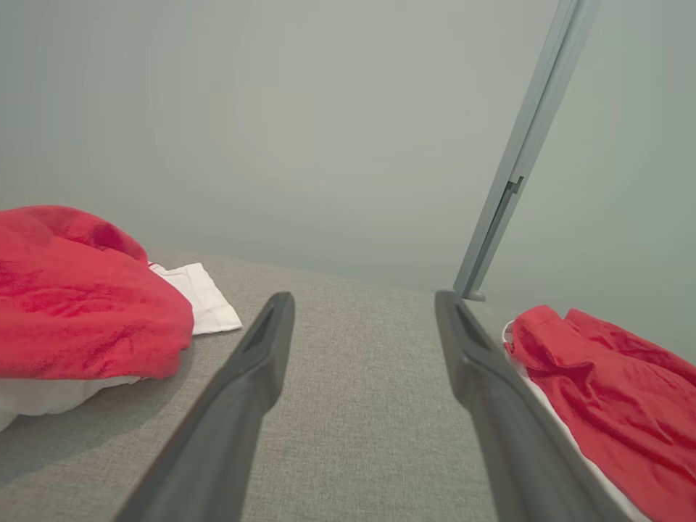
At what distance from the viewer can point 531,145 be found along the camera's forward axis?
660mm

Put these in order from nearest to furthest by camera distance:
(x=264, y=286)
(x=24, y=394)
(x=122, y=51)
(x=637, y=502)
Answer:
(x=24, y=394) → (x=637, y=502) → (x=264, y=286) → (x=122, y=51)

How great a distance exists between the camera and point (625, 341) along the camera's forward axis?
35.8 centimetres

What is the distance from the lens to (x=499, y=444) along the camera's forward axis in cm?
6.4

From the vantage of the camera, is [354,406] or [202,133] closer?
[354,406]

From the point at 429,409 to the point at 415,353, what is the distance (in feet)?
0.216

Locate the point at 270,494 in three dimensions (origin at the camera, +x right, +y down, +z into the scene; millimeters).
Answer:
(-42, 126, 198)

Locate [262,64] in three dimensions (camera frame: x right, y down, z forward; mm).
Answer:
(-141, -325, 591)

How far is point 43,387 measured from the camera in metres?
0.184

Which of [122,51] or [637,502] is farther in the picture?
[122,51]

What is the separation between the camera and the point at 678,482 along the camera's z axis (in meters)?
0.235

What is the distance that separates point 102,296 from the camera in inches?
8.69

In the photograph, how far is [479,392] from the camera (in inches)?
2.90

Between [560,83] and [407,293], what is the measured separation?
19.70 inches

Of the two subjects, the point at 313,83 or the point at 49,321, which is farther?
the point at 313,83

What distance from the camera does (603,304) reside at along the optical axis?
2.695ft

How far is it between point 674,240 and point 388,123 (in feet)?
2.274

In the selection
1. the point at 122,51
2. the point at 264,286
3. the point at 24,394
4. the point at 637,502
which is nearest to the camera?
the point at 24,394

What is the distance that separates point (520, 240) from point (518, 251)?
0.028 m

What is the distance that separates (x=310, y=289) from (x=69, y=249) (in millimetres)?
222

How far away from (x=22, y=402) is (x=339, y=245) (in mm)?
587

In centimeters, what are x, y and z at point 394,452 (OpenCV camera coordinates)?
(3.0, 12.3, 23.1)

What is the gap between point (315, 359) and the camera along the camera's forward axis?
295mm
